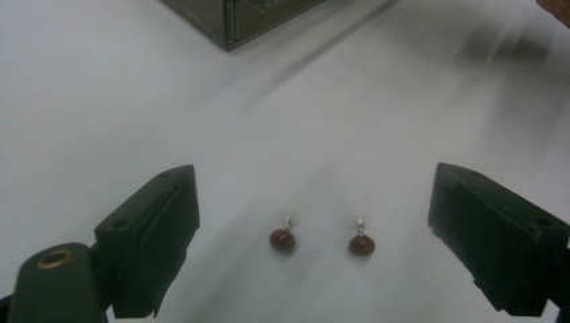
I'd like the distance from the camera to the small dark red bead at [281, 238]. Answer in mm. Approx. 126 millimeters
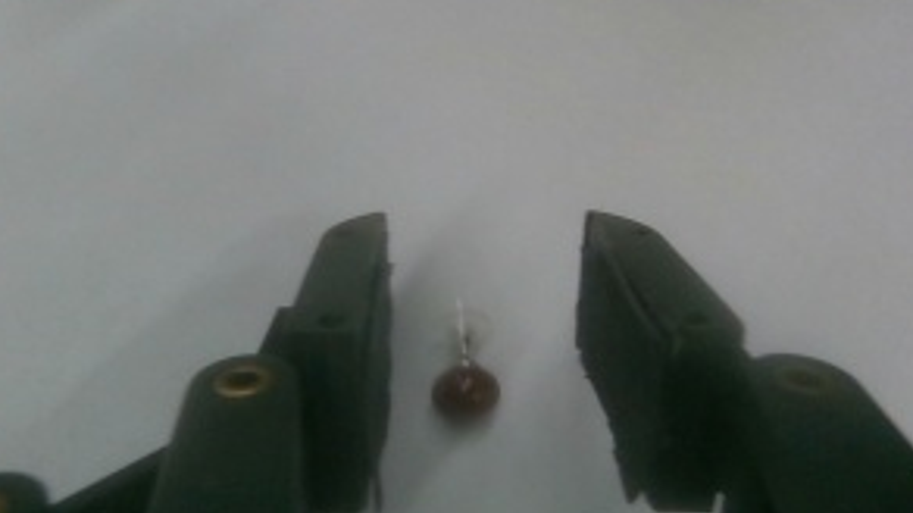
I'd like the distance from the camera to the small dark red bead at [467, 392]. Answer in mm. Approx. 111 millimeters
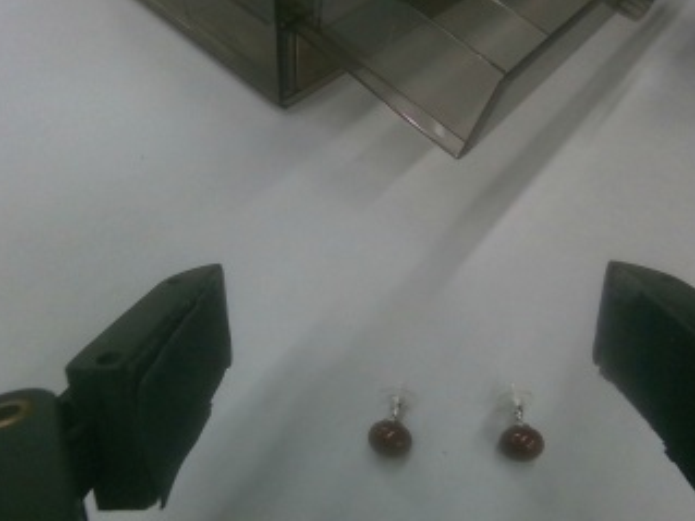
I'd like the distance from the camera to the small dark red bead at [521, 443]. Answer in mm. Approx. 124 millimeters
